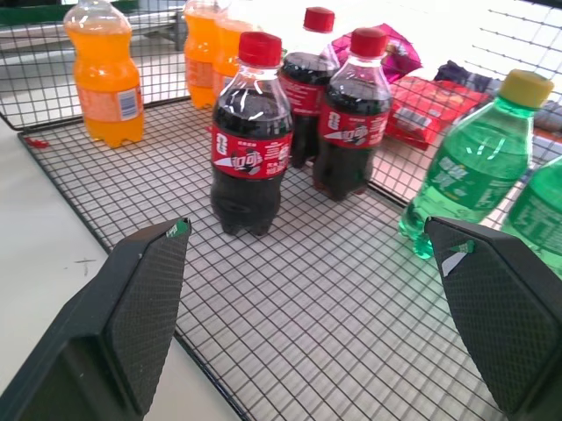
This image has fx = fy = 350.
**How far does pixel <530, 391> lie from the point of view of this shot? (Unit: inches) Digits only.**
2.4

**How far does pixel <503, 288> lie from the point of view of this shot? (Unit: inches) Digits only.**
2.6

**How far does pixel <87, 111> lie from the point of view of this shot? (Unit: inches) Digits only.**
14.0

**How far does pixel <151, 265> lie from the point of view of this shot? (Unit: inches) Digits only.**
2.9

